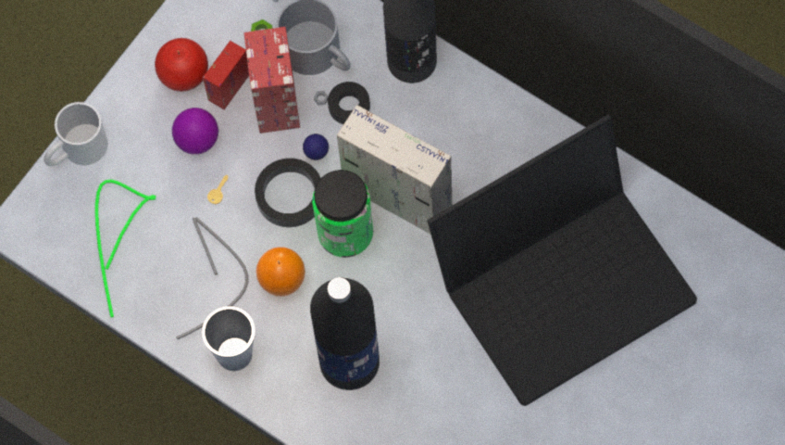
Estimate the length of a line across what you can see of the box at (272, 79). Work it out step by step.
True span ≈ 6.3 cm
Opposite edges: (250, 83), (293, 77)
Span in the image = √((293 - 250)² + (83 - 77)²) = 43 px
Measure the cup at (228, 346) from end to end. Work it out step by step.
True span ≈ 9.3 cm
Opposite edges: (228, 307), (228, 369)
Span in the image = 369 - 307 = 62 px
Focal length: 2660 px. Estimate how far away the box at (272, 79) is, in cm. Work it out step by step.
Depth = focal length · true span / span in the image = 2660 · 6.3 / 43 = 389.7 cm
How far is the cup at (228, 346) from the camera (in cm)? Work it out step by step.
Depth = focal length · true span / span in the image = 2660 · 9.3 / 62 = 399.0 cm
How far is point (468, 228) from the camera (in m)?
3.797
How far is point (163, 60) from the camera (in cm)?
398.0
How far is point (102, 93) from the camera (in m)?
4.039
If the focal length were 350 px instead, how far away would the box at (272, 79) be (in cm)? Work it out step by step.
Depth = focal length · true span / span in the image = 350 · 6.3 / 43 = 51.3 cm
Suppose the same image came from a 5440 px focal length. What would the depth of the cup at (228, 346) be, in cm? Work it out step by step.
Depth = focal length · true span / span in the image = 5440 · 9.3 / 62 = 816.0 cm
